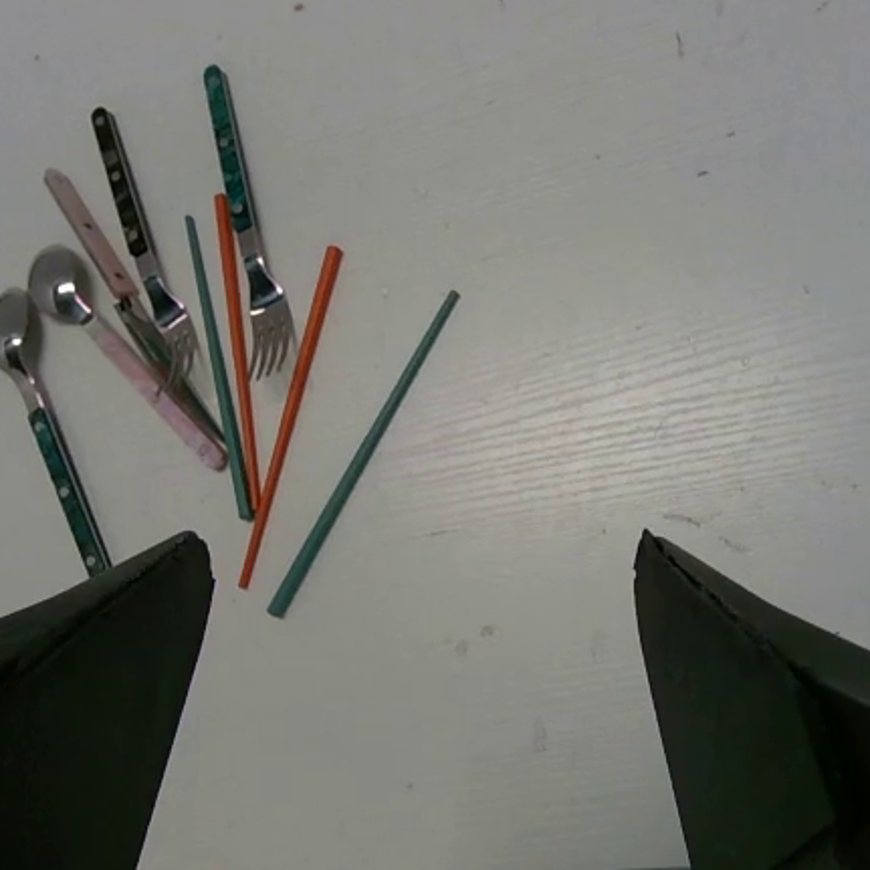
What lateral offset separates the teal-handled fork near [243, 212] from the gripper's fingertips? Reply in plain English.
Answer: 11.4 centimetres left, more or less.
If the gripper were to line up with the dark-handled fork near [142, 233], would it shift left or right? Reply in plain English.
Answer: Left, judging by the image.
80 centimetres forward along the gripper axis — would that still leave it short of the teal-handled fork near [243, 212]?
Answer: no
